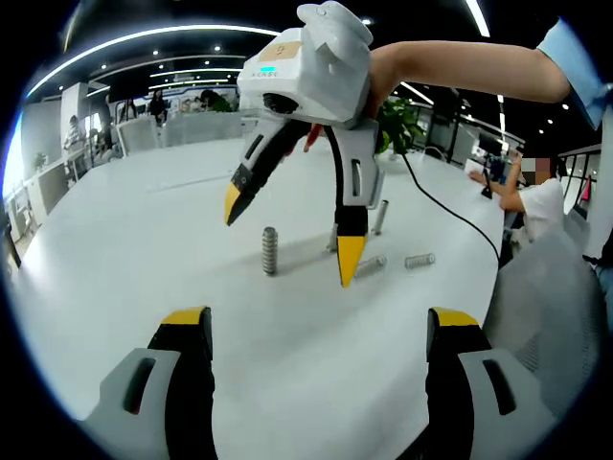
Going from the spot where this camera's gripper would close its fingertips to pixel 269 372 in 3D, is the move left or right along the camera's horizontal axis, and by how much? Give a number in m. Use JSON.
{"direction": "left", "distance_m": 0.039}

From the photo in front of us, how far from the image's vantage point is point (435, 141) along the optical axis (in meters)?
4.398

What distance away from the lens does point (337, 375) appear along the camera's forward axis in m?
0.132

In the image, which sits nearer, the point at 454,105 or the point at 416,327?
the point at 416,327

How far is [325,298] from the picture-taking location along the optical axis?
0.668 feet

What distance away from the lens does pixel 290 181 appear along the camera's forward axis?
47.9cm

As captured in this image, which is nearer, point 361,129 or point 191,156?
point 361,129

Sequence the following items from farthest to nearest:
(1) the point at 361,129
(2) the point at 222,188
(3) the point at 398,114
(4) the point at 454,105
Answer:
(4) the point at 454,105 > (3) the point at 398,114 > (2) the point at 222,188 > (1) the point at 361,129

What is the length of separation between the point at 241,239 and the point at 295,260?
0.084m

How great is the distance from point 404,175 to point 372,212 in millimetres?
425

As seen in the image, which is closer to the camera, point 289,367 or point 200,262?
point 289,367

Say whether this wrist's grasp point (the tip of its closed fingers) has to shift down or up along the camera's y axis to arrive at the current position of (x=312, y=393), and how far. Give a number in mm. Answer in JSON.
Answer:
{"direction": "down", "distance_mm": 72}

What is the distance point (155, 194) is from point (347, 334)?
470 mm

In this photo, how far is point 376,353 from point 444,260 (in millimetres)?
213

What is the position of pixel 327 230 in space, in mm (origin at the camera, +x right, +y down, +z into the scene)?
(20, 9, 316)

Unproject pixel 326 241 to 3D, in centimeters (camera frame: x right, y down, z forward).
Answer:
(1.7, 2.3, 29.2)

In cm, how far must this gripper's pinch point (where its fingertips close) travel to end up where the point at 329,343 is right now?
6.4

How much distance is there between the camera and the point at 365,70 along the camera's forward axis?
9.5 centimetres

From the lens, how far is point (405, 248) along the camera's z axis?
298 mm

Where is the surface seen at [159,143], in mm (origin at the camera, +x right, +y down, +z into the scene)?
(-862, -453, 817)

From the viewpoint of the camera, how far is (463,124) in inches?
157.43

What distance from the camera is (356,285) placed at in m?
0.224

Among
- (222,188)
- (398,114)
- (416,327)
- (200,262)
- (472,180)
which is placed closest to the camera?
(416,327)

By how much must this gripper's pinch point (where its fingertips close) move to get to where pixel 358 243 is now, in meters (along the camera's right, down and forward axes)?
(0.030, -0.044, 0.033)

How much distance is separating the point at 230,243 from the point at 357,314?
0.606 ft

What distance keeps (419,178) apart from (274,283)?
0.711 meters

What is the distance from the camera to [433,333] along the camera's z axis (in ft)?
0.259
